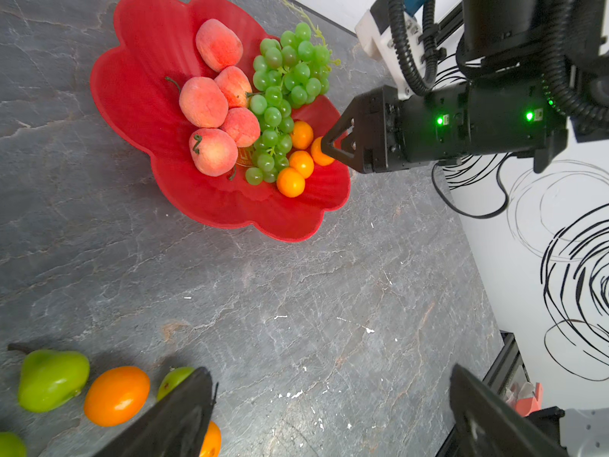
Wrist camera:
Please tell me the depth of the red fruit bowl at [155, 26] as seen from the camera.
=> ~22.8 centimetres.
For the next grasp on the red fruit bowl, shift left or shift right?
=> Left.
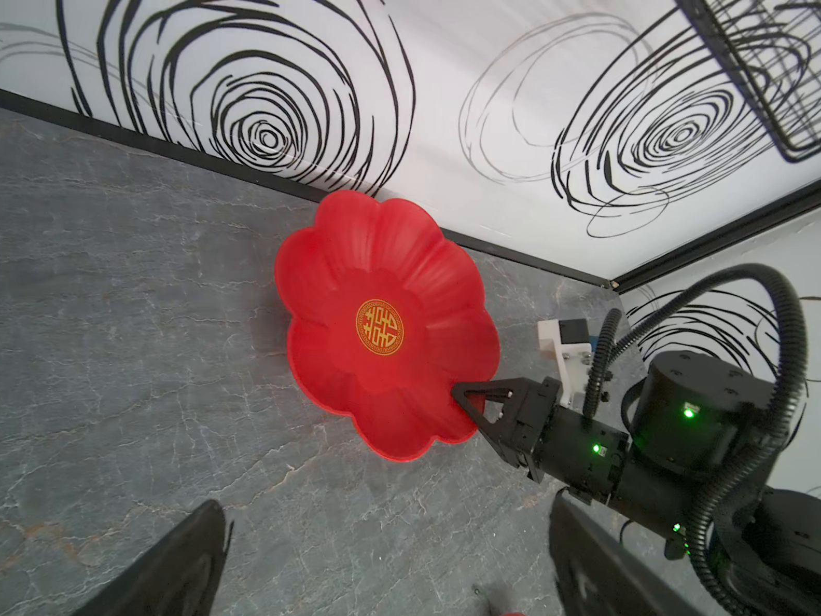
Please tell me the depth of the red scalloped fruit bowl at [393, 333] as seen from the camera.
=> ~38.7 centimetres.
